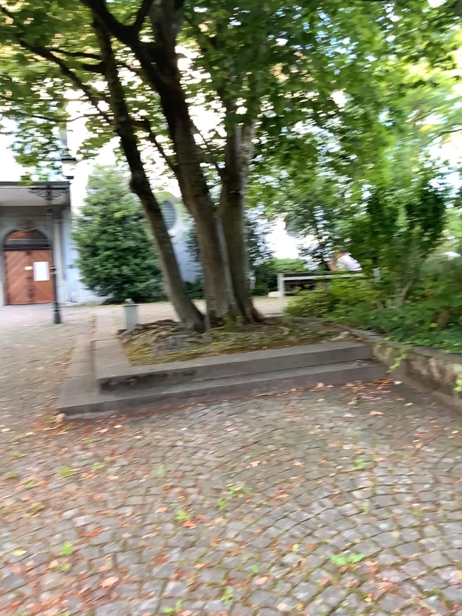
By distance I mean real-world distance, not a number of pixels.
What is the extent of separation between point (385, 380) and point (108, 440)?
8.42ft

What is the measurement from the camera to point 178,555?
7.36 ft

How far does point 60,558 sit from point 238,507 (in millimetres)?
875

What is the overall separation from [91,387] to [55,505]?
7.04 feet

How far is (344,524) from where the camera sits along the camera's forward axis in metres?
2.37

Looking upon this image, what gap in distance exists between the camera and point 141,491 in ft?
9.49

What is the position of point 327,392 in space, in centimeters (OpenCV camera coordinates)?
(87, 82, 460)

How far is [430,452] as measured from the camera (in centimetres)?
312

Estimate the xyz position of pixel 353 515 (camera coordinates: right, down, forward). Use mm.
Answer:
(594, 1026, 2455)

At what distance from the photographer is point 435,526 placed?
2.31m

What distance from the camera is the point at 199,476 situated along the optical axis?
3.04 m

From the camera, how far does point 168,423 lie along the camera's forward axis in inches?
161

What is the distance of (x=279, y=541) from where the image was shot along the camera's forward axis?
2.29 metres

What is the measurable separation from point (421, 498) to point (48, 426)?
2893mm

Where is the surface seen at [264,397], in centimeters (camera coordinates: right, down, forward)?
(32, 87, 465)

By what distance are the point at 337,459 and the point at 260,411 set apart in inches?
47.0

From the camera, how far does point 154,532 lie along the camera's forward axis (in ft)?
8.05
